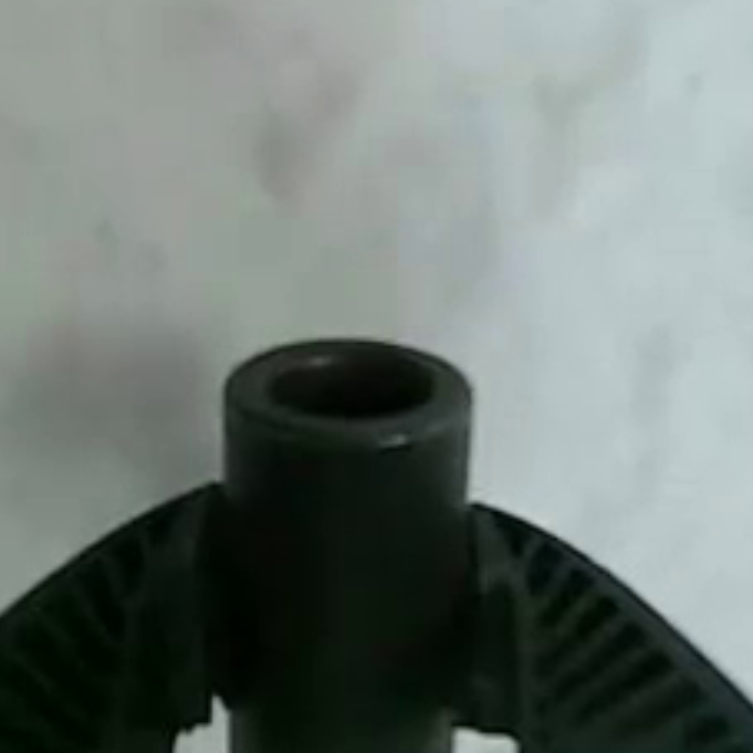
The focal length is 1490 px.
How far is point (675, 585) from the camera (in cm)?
14.8
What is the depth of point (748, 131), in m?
0.14
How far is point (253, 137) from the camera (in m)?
0.14
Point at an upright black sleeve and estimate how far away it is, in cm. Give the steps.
Location: (349, 509)
Edges: (243, 590), (469, 590)
Span in pixels = 469 - 243 = 226 px
Physical span: about 1.8 cm
Distance from the camera = focal length * physical span / span in pixels = 1490 * 1.8 / 226 = 11.9 cm
